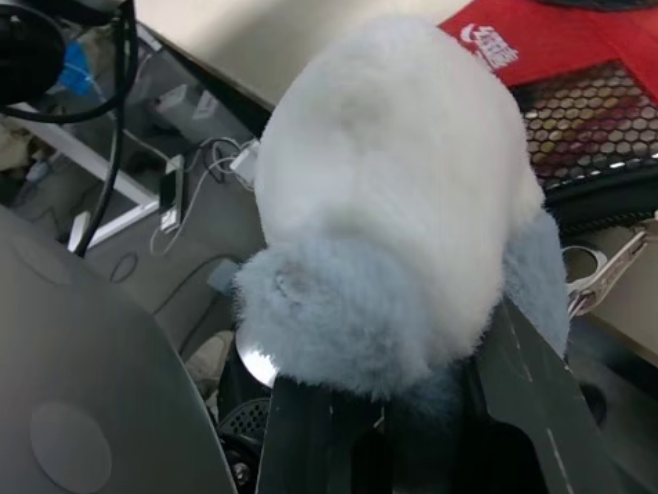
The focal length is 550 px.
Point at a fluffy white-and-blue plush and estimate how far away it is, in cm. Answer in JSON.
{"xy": [390, 202], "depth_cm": 6.6}
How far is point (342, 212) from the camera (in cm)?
6.5
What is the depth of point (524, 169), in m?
0.083
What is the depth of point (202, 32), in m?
0.390
